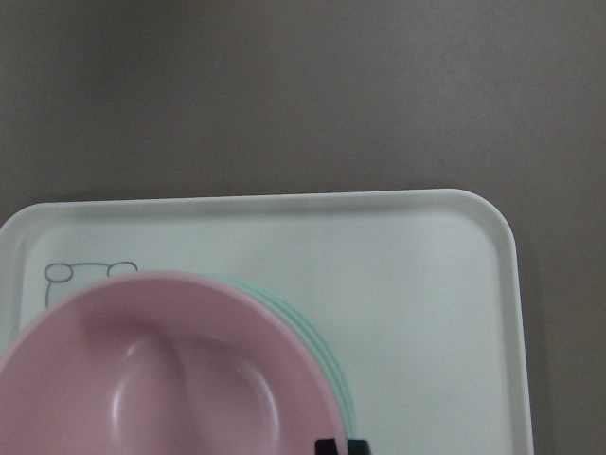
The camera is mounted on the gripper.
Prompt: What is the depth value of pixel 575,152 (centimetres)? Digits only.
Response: 25.3

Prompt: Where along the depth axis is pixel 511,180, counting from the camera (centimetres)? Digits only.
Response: 25.4

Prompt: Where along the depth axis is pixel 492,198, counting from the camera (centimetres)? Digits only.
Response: 25.3

